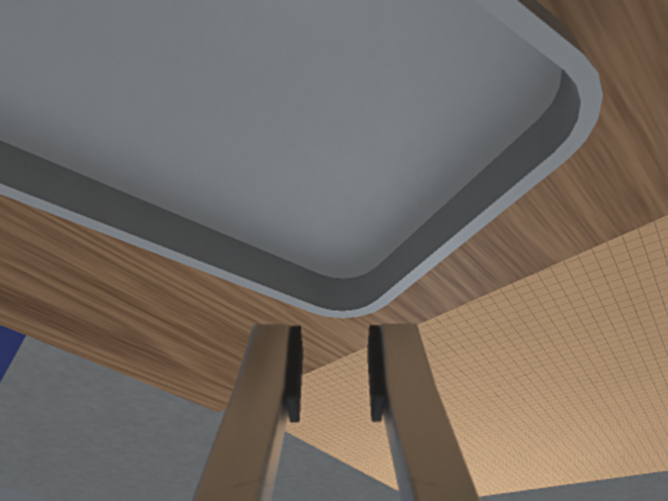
gap fingertips the tray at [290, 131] (centimeters): 13.6
TCP advance needed to reach the point at [651, 115] (centimeters): 12.8
nearer to end effector the point at [475, 304] vs the point at [107, 180]: point at [107, 180]
the point at [651, 115] left or right of hand: right
